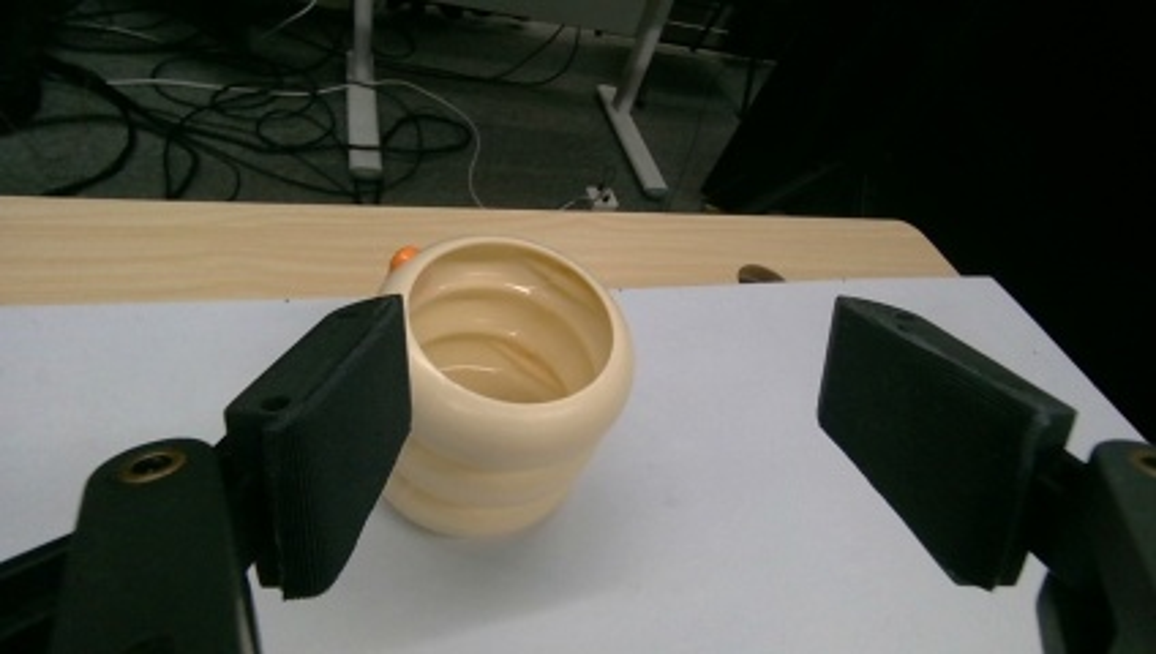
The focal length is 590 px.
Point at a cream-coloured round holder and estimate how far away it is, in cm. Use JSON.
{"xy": [519, 347], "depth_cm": 27.8}
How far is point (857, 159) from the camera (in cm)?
130.4
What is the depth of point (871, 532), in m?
0.33
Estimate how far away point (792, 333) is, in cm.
41.4
